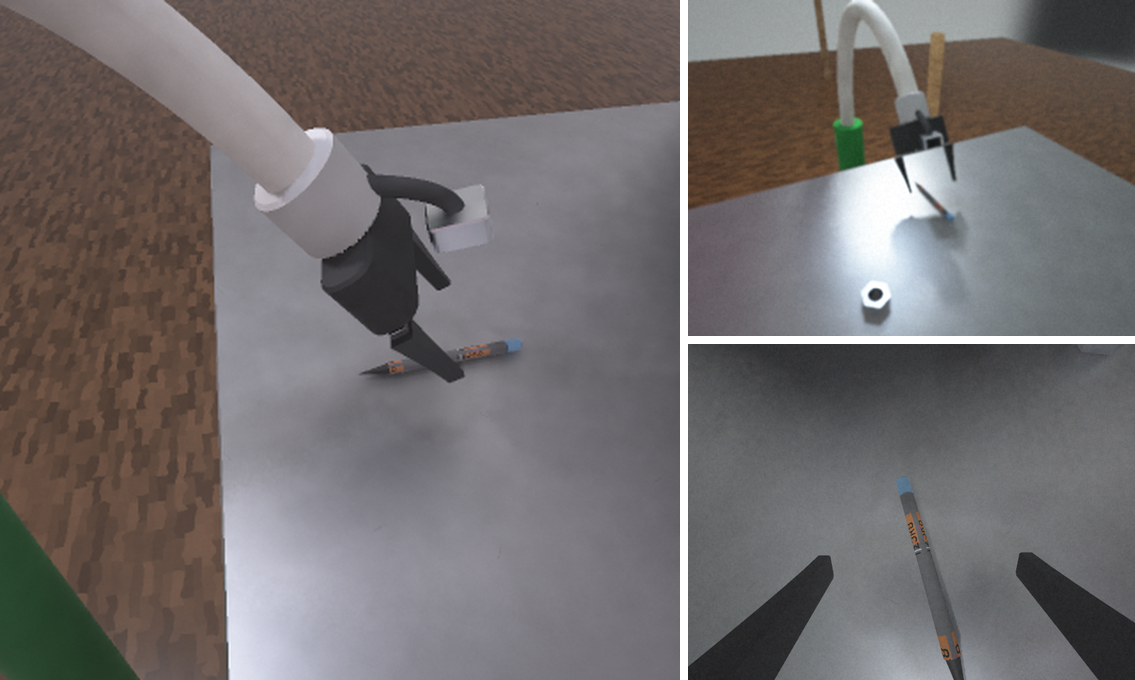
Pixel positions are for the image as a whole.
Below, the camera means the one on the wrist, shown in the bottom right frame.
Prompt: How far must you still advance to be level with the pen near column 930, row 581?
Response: 0.7 inches ahead.

